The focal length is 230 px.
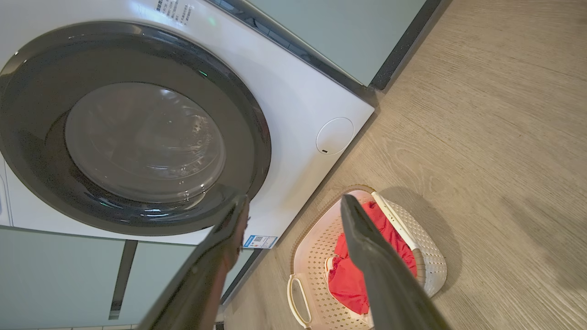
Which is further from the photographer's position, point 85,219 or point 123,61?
point 85,219

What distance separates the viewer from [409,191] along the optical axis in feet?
1.650

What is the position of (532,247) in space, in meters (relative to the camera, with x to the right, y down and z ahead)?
(0.355, 0.122, 0.321)

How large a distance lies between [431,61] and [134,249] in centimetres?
93.8

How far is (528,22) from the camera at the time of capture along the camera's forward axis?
1.284 feet

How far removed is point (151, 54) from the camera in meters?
0.368

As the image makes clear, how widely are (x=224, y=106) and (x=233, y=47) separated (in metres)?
0.111

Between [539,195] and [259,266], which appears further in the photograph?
[259,266]

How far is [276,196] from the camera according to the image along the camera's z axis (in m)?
0.680

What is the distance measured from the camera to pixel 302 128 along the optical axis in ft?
1.856

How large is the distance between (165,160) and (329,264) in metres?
0.468

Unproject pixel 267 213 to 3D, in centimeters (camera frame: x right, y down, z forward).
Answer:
(-8.3, 15.0, 71.0)

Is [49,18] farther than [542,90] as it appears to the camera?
No

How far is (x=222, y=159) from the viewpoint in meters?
0.539

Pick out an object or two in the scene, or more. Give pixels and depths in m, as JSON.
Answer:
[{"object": "basket", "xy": [431, 261], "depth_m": 0.344}]

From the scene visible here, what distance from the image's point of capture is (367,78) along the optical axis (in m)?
0.559

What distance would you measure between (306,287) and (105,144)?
1.792 feet

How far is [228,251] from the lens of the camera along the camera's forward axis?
0.275ft
